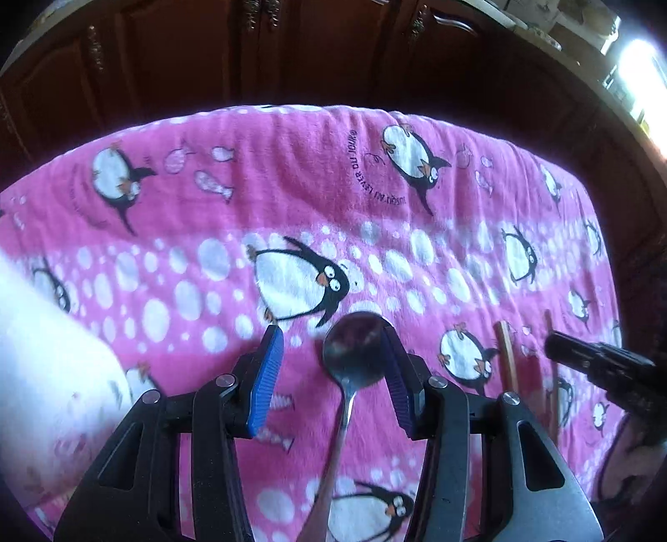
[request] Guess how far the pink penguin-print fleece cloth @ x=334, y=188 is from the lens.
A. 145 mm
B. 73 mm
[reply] A. 145 mm
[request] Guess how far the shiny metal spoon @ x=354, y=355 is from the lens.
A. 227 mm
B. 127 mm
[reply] B. 127 mm
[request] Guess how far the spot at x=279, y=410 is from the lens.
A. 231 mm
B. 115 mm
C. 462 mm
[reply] B. 115 mm
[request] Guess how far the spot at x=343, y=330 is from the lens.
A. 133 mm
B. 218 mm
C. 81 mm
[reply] A. 133 mm
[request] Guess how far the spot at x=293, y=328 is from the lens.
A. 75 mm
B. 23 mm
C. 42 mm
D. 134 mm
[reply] D. 134 mm
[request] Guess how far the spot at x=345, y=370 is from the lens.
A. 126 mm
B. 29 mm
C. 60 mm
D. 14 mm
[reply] A. 126 mm
